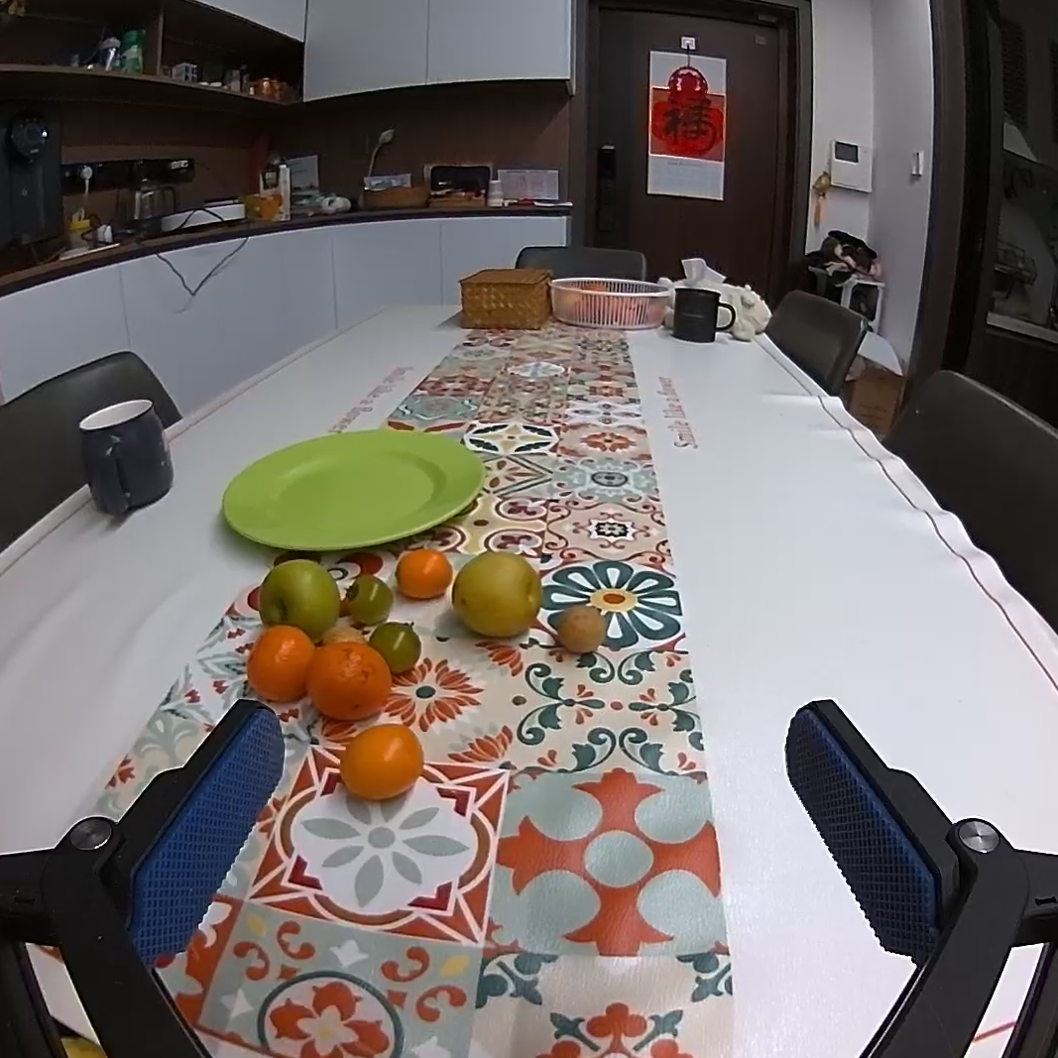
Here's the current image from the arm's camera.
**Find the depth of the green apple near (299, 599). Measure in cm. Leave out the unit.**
31.4

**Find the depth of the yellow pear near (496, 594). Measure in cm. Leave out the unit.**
32.6

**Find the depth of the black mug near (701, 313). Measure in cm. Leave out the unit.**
106.4

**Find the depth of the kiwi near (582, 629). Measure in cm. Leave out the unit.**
32.8

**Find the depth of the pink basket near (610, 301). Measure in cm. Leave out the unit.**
113.4

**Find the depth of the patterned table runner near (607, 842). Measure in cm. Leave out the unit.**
23.1

